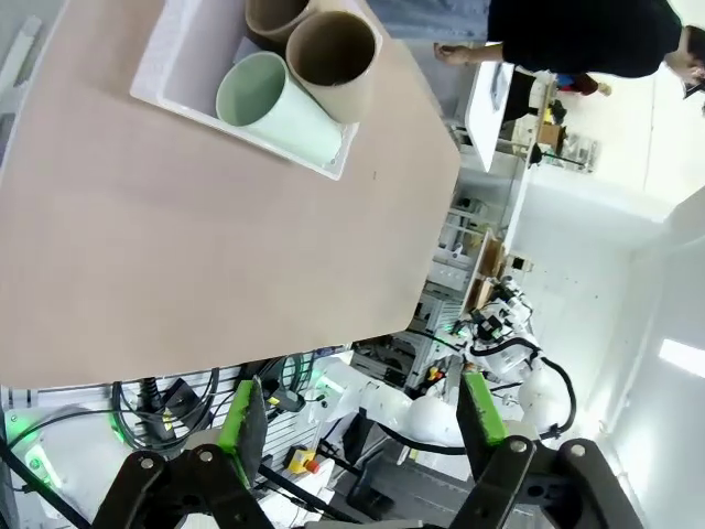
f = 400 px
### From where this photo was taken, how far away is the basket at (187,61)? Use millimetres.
That's 332 mm.

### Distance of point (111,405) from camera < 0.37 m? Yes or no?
No

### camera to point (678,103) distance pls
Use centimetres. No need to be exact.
Close to 344 cm.

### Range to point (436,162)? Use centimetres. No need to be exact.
98 cm, roughly.

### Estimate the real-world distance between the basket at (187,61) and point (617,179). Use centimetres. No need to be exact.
My estimate is 509 cm.

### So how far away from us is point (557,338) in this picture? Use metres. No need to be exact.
Point (557,338) sits about 4.68 m away.

